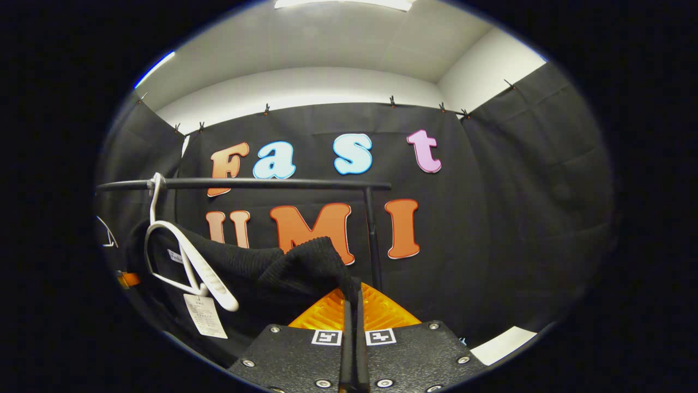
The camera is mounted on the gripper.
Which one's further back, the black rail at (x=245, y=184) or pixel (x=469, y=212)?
pixel (x=469, y=212)

